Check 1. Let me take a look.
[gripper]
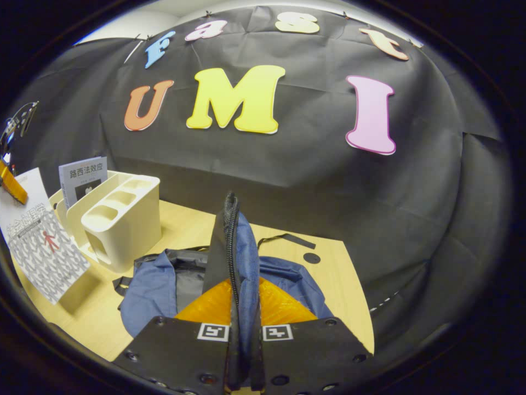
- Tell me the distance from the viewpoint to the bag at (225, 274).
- Roughly 133 millimeters.
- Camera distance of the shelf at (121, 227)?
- Roughly 260 millimeters.
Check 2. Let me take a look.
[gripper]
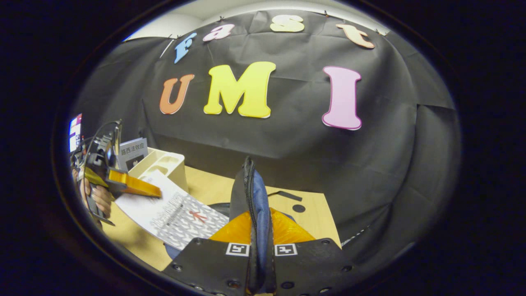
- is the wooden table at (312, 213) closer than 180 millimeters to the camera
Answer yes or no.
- No.
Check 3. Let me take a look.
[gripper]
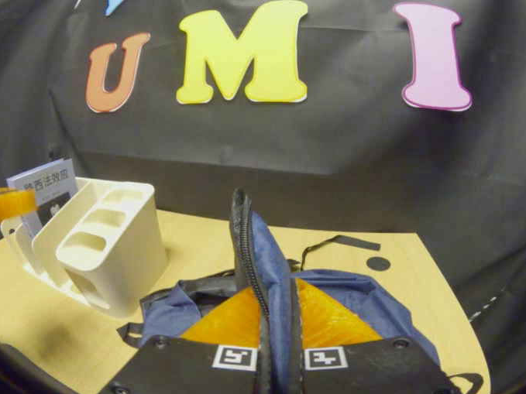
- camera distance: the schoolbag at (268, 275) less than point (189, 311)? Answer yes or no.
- Yes.
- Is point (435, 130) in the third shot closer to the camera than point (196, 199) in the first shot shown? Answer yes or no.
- Yes.
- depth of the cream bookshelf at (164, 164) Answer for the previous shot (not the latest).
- Roughly 365 millimeters.
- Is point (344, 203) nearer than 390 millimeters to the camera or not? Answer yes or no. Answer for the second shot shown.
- No.
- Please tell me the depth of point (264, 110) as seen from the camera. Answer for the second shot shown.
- Roughly 522 millimeters.
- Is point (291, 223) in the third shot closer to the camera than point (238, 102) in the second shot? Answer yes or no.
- No.
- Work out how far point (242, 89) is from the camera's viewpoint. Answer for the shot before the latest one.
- Roughly 526 millimeters.
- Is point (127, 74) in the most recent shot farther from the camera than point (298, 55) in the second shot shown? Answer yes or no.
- Yes.
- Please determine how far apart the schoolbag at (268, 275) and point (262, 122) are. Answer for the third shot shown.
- Roughly 484 millimeters.
